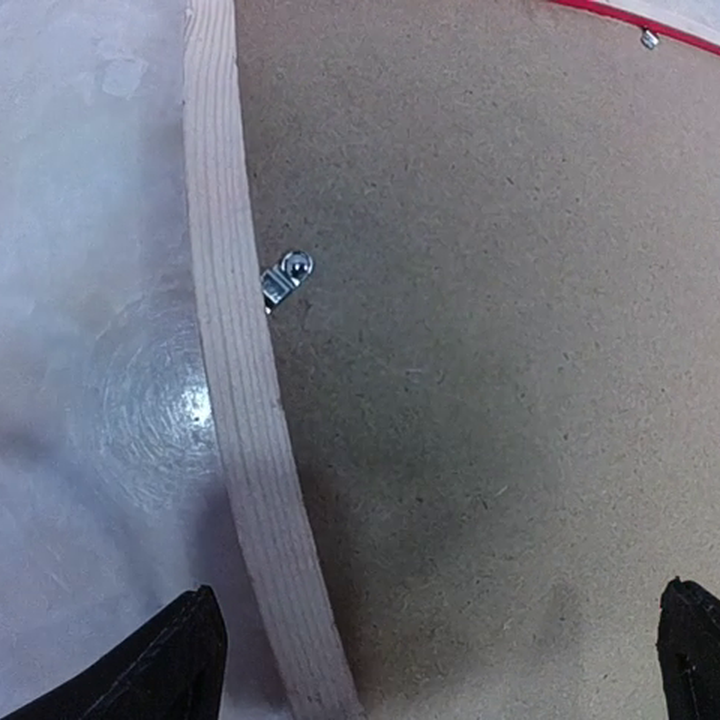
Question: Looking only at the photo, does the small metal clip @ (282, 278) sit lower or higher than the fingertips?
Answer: In the photo, the small metal clip @ (282, 278) appears higher than the fingertips.

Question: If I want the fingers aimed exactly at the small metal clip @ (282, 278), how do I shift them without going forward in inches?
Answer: The move is 1.5 in to the left and 2.0 in up.

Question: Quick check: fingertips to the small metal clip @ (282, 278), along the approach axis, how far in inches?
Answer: 2.4 in.

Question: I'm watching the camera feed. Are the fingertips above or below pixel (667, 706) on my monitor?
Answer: The fingertips appear above pixel (667, 706) in the image.

